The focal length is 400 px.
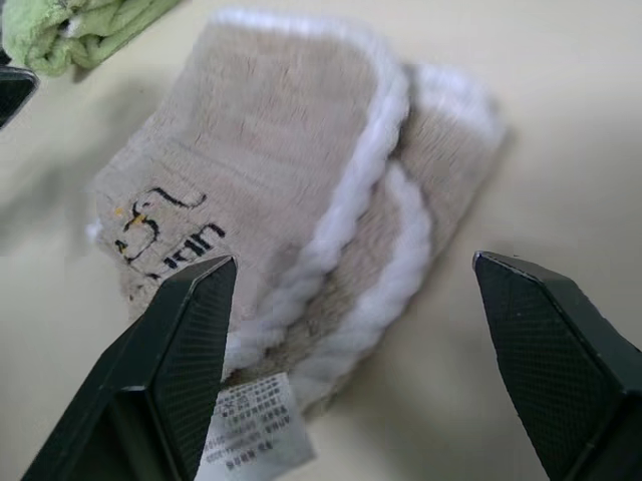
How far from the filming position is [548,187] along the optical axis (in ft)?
0.36

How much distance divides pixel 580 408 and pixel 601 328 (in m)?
0.01

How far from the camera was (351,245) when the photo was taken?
0.392ft

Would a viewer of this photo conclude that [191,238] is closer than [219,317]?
No

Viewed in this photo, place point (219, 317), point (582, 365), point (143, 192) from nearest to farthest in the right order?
point (582, 365), point (219, 317), point (143, 192)

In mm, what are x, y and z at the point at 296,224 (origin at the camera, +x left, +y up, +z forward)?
(7, 5, 135)

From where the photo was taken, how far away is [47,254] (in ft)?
0.75

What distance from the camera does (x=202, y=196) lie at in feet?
0.52

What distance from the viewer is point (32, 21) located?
0.32 m

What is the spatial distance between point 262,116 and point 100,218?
0.302 feet

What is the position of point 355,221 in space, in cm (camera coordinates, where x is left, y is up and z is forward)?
(-1.2, 0.6, 12.0)

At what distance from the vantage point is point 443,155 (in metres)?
0.12

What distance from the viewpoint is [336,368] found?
10.6 cm

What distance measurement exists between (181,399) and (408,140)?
10.0 centimetres

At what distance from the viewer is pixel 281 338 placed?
0.12 m

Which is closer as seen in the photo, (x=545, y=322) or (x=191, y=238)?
(x=545, y=322)

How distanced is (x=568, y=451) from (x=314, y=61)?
0.13 meters
